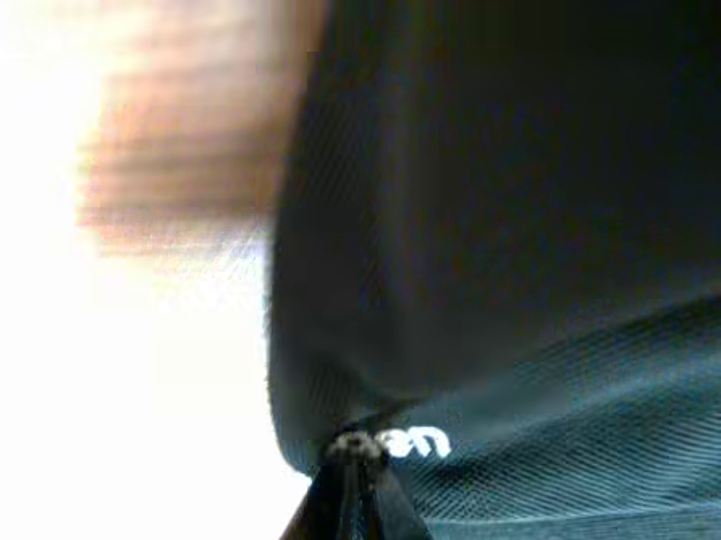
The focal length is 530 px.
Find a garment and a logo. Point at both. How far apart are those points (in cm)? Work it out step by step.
Garment: pixel (576, 274), depth ≈ 8.5 cm
Logo: pixel (425, 437), depth ≈ 10.4 cm
Gap in the image plane ≈ 3.9 cm
Depth gap = 10.4 - 8.5 = 1.9 cm
Total distance = √(gap in the image plane² + depth gap²) = √(3.9² + 1.9²) = 4.3 cm
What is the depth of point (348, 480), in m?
0.081
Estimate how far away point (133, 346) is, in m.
0.087
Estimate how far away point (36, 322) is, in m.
0.085
